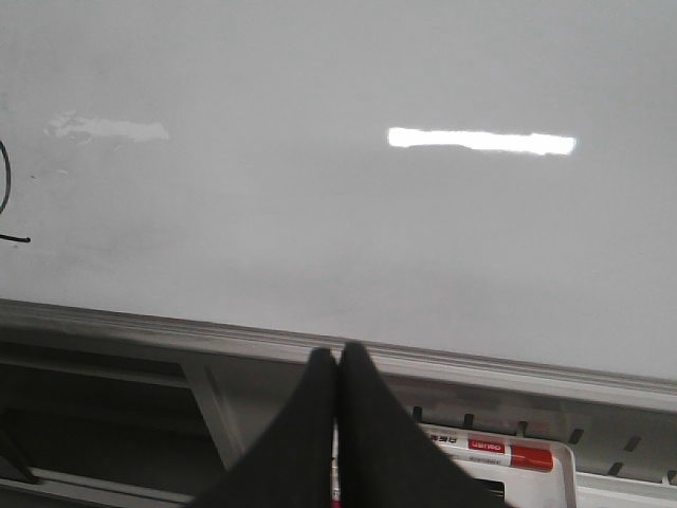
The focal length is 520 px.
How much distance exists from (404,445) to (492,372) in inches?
9.59

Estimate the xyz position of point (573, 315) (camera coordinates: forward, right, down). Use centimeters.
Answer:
(29.4, 13.0, 4.1)

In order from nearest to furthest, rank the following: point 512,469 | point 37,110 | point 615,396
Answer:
1. point 615,396
2. point 37,110
3. point 512,469

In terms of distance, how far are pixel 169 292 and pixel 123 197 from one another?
67 millimetres

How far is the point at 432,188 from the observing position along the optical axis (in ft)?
0.955

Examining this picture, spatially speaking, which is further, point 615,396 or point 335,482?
point 615,396

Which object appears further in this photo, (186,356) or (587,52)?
(186,356)

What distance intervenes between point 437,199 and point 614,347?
130 mm

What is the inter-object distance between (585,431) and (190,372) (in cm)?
30.4

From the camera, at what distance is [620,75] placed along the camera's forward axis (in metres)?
0.260

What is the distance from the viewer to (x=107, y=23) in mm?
302

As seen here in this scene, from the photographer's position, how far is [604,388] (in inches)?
11.48

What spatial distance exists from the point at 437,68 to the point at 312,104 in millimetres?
70

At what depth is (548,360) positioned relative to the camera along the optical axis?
0.301 meters

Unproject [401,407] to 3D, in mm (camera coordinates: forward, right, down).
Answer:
(88, 10, 28)

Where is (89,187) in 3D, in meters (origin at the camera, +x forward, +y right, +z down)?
(0.332, -0.161, -0.035)

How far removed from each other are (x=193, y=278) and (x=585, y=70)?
25.3 centimetres

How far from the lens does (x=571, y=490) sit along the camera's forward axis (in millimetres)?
390

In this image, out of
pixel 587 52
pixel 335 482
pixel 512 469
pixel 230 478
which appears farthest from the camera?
pixel 512 469

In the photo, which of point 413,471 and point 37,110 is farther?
point 37,110

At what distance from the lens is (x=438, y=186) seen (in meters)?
0.290

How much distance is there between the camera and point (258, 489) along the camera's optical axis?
0.065 metres

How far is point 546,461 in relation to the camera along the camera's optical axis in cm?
40.2
